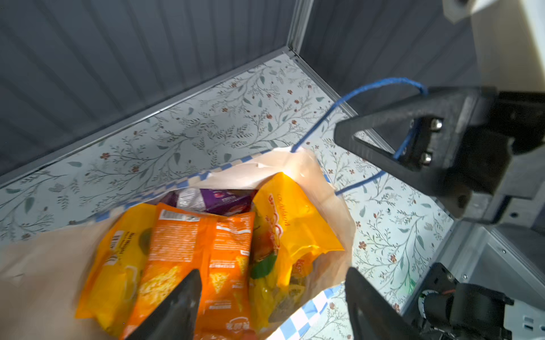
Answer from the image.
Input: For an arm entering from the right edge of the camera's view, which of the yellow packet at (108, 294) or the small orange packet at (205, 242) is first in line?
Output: the small orange packet
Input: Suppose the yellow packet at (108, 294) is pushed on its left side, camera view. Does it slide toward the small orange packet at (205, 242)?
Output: yes
